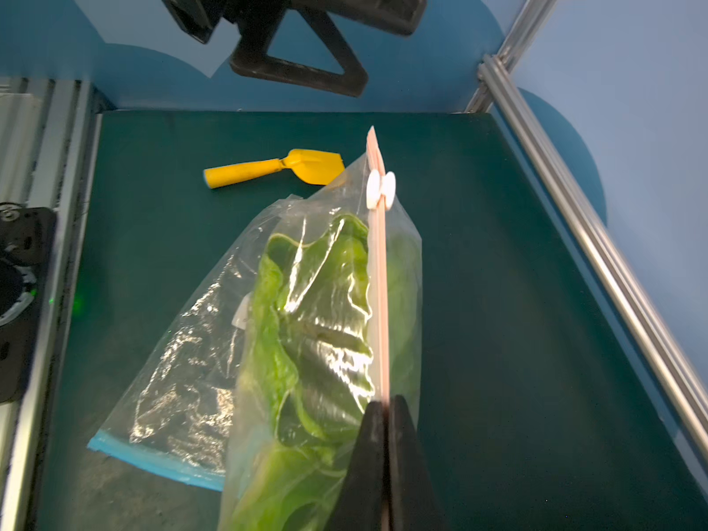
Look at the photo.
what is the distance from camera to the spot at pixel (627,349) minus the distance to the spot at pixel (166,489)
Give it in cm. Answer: 14.5 centimeters
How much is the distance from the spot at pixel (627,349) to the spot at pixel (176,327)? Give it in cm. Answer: 65.3 centimeters
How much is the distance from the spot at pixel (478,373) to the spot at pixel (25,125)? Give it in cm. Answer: 69.8 centimeters
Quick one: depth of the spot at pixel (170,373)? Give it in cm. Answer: 34.5 centimeters
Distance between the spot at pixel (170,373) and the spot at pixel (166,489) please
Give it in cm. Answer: 10.0 centimeters
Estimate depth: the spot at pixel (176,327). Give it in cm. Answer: 36.4 centimeters
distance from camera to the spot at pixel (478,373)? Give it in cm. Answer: 40.2 centimeters
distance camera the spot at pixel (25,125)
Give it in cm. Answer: 43.3 centimeters
